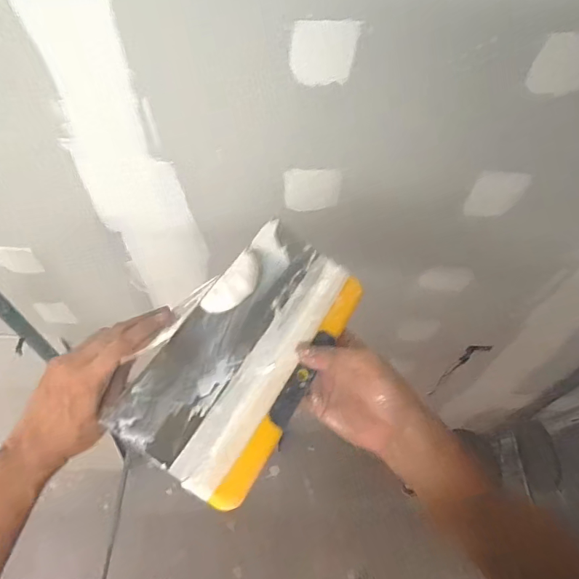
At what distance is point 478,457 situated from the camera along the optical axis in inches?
72.85

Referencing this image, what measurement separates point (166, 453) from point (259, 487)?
6.286 ft

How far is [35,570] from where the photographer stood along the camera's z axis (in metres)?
1.574

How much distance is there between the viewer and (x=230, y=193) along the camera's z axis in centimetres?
108.2

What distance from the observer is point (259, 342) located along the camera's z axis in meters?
0.393

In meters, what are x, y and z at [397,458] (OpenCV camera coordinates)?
(0.098, 0.153, 0.395)

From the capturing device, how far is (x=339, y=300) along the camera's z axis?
0.429 metres

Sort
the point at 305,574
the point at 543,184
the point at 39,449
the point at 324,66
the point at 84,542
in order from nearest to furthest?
the point at 39,449 → the point at 324,66 → the point at 543,184 → the point at 84,542 → the point at 305,574

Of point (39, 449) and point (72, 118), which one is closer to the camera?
point (39, 449)

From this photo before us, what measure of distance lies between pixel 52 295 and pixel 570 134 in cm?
149.2

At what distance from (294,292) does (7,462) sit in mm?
302

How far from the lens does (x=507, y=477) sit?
5.883 ft

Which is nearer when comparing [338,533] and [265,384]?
[265,384]

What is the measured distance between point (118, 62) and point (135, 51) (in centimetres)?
3.6

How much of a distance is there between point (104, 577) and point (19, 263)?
1238mm

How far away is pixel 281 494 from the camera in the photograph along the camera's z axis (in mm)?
2026

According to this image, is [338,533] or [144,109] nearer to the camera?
[144,109]

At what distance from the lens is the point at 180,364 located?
1.181 feet

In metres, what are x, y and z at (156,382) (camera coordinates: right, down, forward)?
(-0.106, 0.074, 0.349)

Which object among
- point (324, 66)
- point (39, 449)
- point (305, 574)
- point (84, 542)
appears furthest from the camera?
point (305, 574)

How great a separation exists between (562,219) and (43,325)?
1.560 meters

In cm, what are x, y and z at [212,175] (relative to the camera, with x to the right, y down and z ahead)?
(-18.1, -26.8, 103.6)

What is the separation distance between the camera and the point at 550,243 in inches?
47.50
